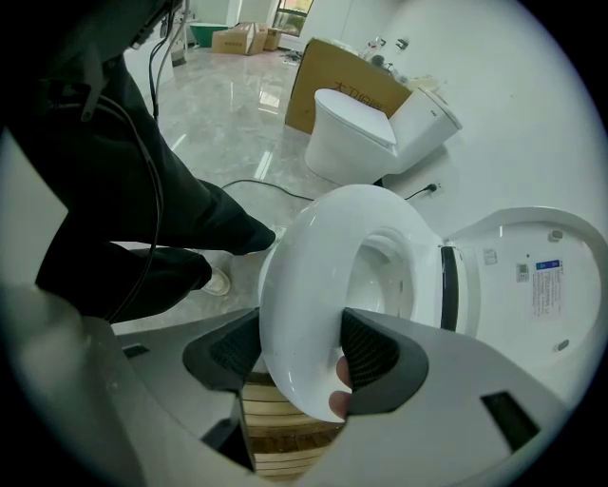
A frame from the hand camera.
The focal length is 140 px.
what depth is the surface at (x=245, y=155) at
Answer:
Approximately 29.0 in.
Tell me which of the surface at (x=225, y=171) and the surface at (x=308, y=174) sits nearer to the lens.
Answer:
The surface at (x=225, y=171), I think.
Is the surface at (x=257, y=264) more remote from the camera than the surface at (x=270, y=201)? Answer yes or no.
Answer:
no
